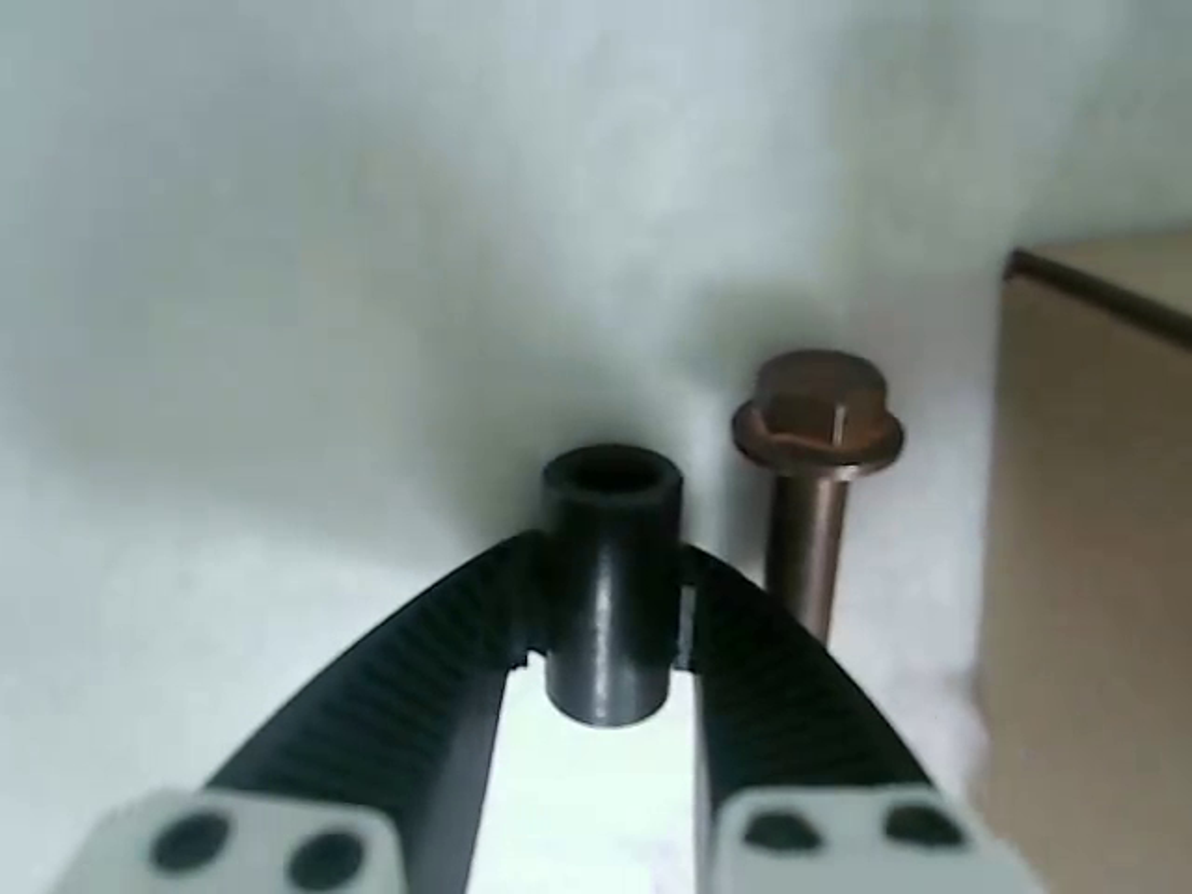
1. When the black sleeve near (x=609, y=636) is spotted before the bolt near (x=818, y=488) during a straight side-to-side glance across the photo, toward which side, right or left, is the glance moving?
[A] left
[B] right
[B] right
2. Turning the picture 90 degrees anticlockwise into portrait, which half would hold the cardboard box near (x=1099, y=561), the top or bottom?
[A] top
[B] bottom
[A] top
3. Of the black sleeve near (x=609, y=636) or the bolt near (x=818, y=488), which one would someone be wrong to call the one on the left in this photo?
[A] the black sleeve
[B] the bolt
[B] the bolt
